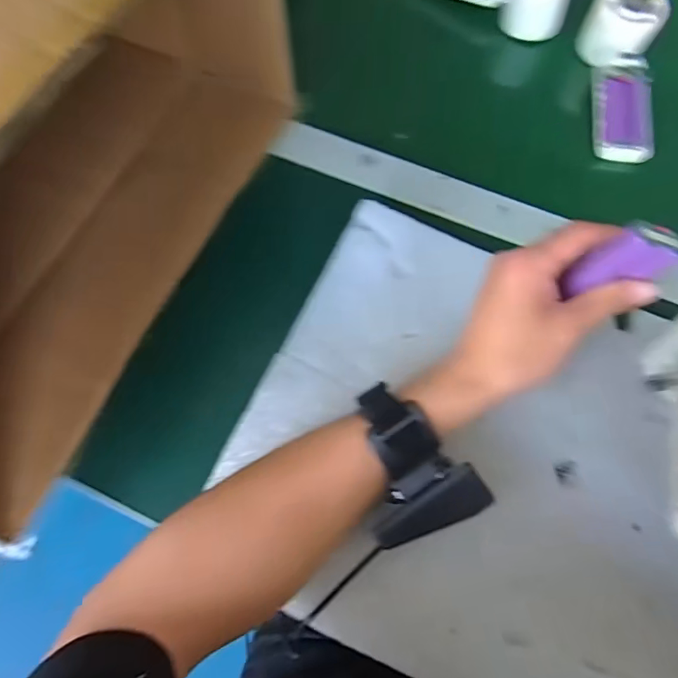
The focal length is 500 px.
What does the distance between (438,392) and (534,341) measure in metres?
0.061

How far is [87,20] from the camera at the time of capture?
240mm

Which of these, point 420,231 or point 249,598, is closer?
point 249,598

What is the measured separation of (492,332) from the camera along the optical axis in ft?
0.902

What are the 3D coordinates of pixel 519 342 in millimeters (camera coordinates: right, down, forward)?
(100, 2, 270)

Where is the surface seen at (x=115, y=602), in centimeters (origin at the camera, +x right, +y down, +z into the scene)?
(-10.9, 12.9, 25.7)

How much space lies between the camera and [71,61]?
23.7 centimetres

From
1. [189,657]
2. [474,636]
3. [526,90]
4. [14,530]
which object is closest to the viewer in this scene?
[189,657]

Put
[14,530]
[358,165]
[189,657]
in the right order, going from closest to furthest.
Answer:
[189,657]
[14,530]
[358,165]

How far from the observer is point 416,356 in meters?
0.351

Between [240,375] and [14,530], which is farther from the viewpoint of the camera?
[240,375]

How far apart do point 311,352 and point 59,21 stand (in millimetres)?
231

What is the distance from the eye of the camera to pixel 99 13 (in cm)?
24.2

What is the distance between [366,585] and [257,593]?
6.9 cm

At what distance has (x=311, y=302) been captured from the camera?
0.371m

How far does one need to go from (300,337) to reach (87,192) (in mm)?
225

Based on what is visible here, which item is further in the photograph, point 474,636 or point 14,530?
point 14,530

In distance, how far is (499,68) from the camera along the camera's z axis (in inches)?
21.02

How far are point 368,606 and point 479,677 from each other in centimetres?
7.2

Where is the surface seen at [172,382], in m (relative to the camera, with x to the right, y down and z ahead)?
(-0.131, 0.034, 0.402)

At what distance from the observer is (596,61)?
44.1 cm

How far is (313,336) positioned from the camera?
0.361m

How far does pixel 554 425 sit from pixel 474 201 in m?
0.199
